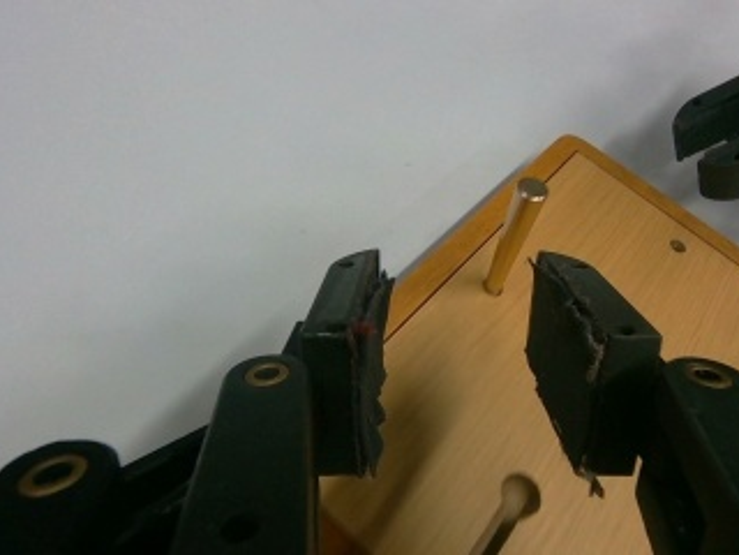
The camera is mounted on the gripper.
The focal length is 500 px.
[request] From the viewpoint of this shot, is the brass peg at pixel (513, 234) under 200 millimeters away? Answer in JSON.
[reply] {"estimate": true}
[request] Say the depth of the spot at pixel (38, 54). (Unit: millimetres) Answer in JSON.
[reply] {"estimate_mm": 201}
[request] Which is the far one, the spot at pixel (98, 285) or the spot at pixel (292, 142)? Answer in JSON.
[reply] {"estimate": "spot at pixel (292, 142)"}
